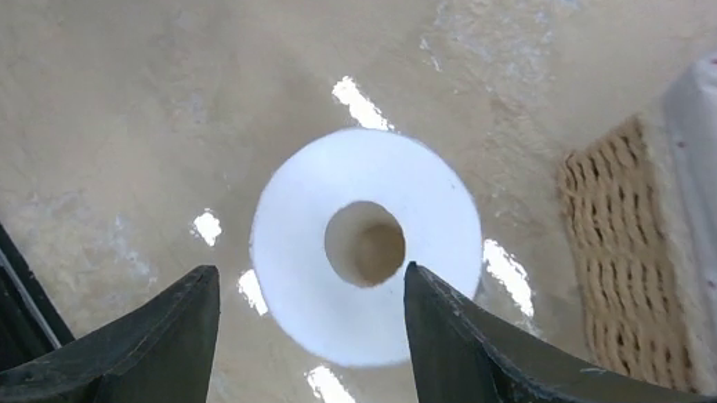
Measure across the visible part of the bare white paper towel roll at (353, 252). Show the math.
Actual size ≈ 10.4 cm
Edge pixels: (279, 324), (445, 165)
Size in pixels = sqrt((445 - 279)^2 + (324 - 165)^2) = 230 px
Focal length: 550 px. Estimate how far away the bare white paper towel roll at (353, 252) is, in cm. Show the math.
Distance = focal length * actual size / size in pixels = 550 * 10.4 / 230 = 24.9 cm
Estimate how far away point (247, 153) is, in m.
0.386
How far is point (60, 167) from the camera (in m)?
0.415
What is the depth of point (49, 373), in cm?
7.6
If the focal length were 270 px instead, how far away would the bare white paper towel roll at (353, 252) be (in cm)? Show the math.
Distance = focal length * actual size / size in pixels = 270 * 10.4 / 230 = 12.2 cm
